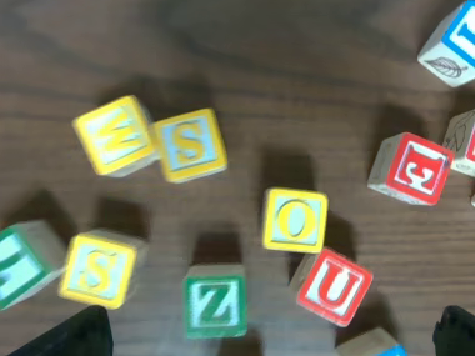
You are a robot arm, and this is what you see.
**How much should the end effector move right or left, up or down, and forward or back to get to the yellow-bordered cube at (x=188, y=131)?
A. right: 4.0 cm; up: 0.9 cm; forward: 11.9 cm
B. left: 4.0 cm; up: 0.9 cm; forward: 11.9 cm**
B. left: 4.0 cm; up: 0.9 cm; forward: 11.9 cm

**4 cm forward along the gripper axis — would that still leave it short of the block at (x=10, y=267)?
A. No
B. Yes**
B. Yes

**In the photo, does the block at (x=10, y=267) appear to the left of the hand?
A. Yes
B. No**
A. Yes

